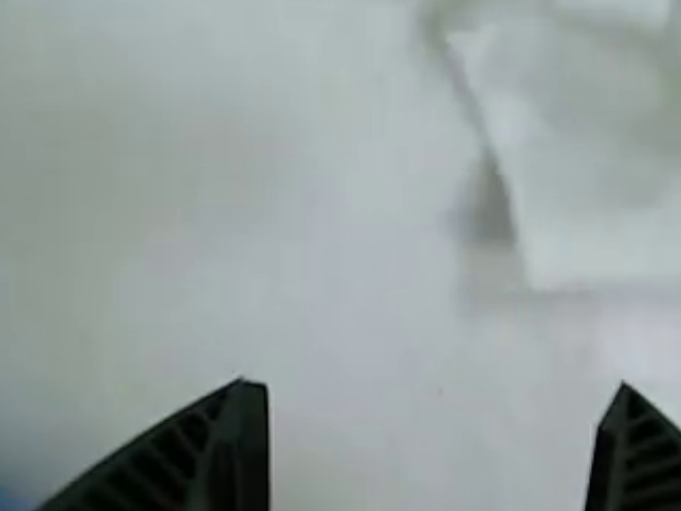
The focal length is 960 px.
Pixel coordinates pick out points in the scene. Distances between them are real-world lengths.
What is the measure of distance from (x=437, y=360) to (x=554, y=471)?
0.03m

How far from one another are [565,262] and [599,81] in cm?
3.6

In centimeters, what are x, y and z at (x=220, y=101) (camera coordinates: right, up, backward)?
(-2.5, 3.2, -20.2)

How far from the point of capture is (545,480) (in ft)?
0.67

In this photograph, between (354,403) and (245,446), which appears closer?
(245,446)

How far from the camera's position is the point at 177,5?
0.20 meters

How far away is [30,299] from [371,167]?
0.277 feet

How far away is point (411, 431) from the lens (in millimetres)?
208

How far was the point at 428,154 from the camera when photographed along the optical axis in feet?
0.64

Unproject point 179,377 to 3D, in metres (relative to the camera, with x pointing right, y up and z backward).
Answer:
(-0.036, -0.028, -0.215)

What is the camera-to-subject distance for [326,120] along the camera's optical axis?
7.82 inches

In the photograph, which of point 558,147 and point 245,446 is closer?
point 245,446

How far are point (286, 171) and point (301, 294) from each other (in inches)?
1.05

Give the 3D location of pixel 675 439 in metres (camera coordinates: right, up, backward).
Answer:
(0.040, -0.022, -0.115)

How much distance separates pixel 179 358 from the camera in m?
0.21

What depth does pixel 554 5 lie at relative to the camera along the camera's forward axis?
0.19 metres

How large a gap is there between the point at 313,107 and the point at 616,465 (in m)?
0.11

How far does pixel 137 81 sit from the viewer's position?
0.20 m

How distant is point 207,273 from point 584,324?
8.0 cm

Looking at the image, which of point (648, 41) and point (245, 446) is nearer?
point (245, 446)

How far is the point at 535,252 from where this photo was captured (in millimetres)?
196
